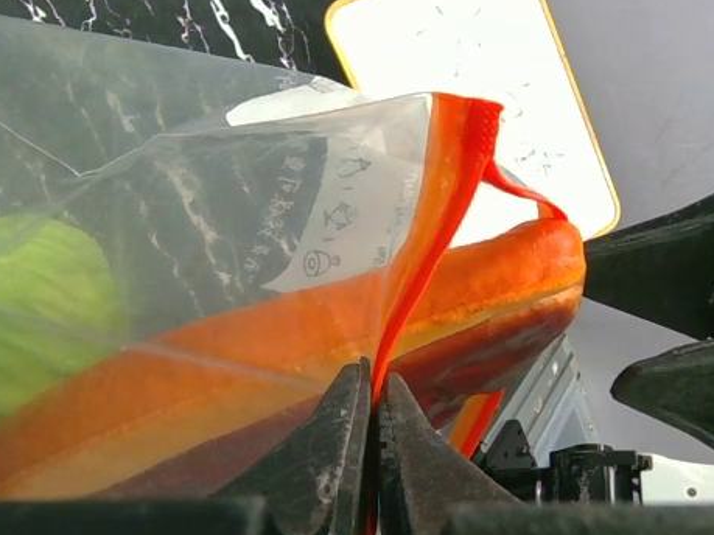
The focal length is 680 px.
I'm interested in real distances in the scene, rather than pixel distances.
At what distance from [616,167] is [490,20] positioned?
0.227 metres

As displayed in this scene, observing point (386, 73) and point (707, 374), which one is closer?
point (707, 374)

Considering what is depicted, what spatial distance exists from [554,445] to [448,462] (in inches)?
28.39

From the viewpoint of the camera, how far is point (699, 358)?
0.169m

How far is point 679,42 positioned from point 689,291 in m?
0.517

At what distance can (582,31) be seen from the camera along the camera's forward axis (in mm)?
688

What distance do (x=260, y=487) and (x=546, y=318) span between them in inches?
4.82

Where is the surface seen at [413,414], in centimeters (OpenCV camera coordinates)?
(0.9, 2.4, 11.0)

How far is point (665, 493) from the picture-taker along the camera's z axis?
0.506 metres

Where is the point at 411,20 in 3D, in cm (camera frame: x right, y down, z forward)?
(4.6, -20.6, 57.1)

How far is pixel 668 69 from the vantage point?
65.8 centimetres

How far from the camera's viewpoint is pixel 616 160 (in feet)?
2.336

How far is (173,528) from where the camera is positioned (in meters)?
0.033

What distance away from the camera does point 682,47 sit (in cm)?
64.5

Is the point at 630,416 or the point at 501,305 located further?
the point at 630,416

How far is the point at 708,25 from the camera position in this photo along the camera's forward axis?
62.7 cm

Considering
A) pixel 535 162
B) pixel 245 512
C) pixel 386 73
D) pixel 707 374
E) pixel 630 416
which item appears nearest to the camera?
pixel 245 512

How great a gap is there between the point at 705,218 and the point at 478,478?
0.161m

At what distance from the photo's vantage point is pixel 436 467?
87 millimetres

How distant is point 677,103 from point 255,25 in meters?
0.421

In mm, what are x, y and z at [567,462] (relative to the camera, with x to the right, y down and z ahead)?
(173, 160, 538)

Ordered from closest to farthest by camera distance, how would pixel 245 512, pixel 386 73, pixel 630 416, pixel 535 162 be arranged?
pixel 245 512 → pixel 386 73 → pixel 535 162 → pixel 630 416

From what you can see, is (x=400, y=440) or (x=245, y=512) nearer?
(x=245, y=512)
